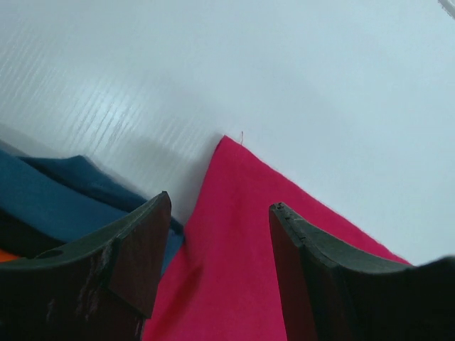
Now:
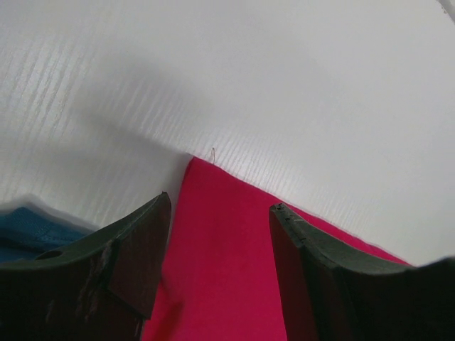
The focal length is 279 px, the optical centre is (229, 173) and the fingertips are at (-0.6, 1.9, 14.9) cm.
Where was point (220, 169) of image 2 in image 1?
[246, 149]
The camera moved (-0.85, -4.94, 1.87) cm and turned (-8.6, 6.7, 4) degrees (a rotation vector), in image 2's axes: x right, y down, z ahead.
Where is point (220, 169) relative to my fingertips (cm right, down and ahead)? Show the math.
Same point in image 1: (246, 149)
Lens distortion: small
Without the rotation = (246, 149) rotated by (8.6, -6.7, -4) degrees = (210, 106)
Shift in y = 106 - 169 = -63 px
Pixels from centre = 106 - 173 = -67 px
Depth = (focal length · move down - pixels from centre · move ahead) / shift = (279 · (-4.94) - (-67) · 1.87) / (-63) = (-1378.26 - (-125.29)) / (-63) = -1252.97 / (-63) = 19.9 cm
Right of the camera = (x - centre x) · depth / focal length = (220 - 229) · 19.9 / 279 = -0.6 cm
Down from the camera = (y - centre y) · depth / focal length = (169 - 173) · 19.9 / 279 = -0.3 cm
From the fingertips = (right, down, depth) - fingertips = (-0.6, -0.3, 19.9) - (-0.6, 1.9, 14.9) = (0.0, -2.2, 5.0) cm
Between the fingers? no
